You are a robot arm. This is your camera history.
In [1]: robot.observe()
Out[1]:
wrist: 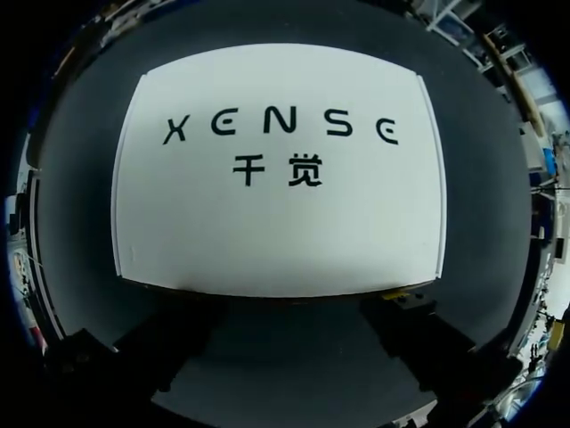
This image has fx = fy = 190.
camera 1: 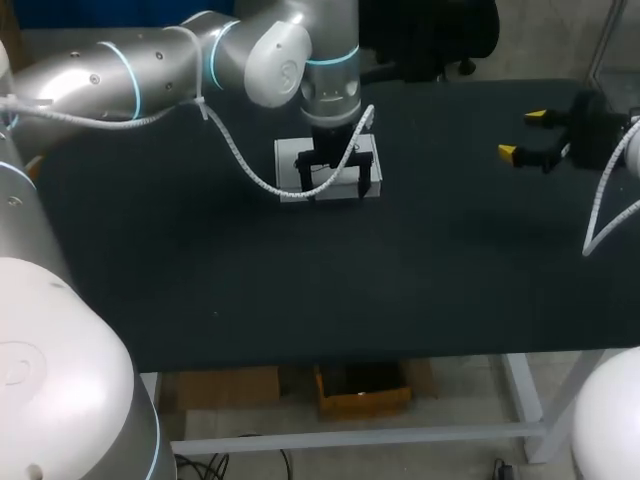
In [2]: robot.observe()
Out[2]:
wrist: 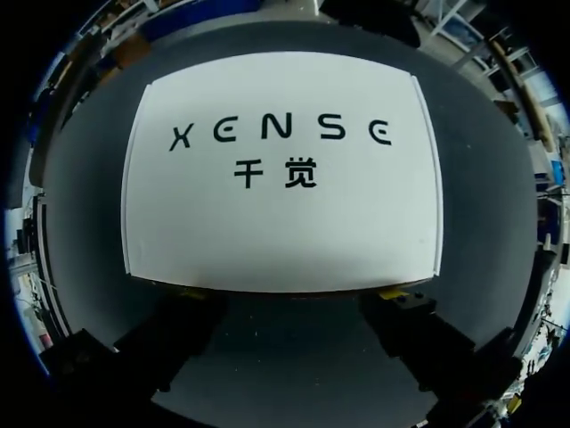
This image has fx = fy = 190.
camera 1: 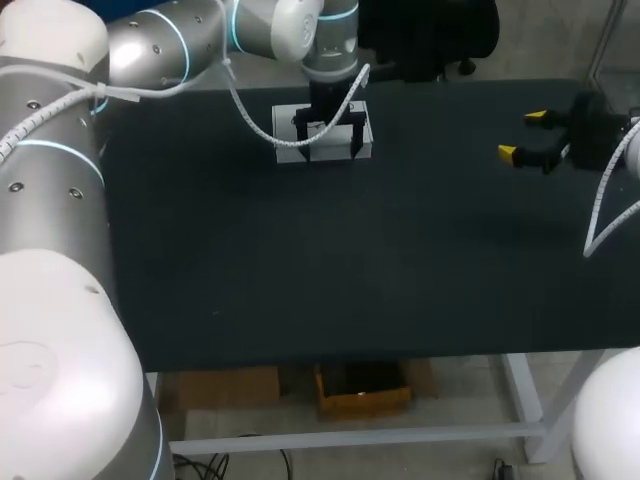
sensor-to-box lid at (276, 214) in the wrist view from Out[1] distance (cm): 8.3
